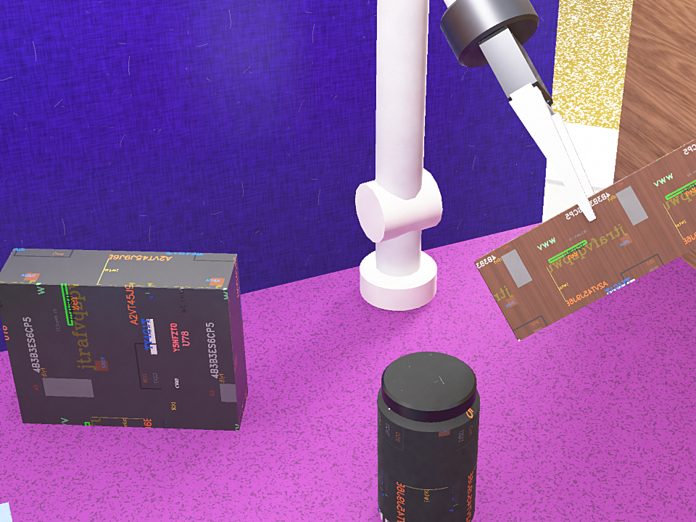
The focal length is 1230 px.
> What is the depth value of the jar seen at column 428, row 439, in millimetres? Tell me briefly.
952 mm from the camera.
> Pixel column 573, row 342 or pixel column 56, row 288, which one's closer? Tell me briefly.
It's pixel column 56, row 288.
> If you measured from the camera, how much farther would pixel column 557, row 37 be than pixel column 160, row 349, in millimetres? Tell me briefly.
Pixel column 557, row 37 is 2875 mm farther back.
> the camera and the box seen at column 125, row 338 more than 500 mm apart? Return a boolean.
true
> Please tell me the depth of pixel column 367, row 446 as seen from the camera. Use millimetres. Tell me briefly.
Depth: 1119 mm.
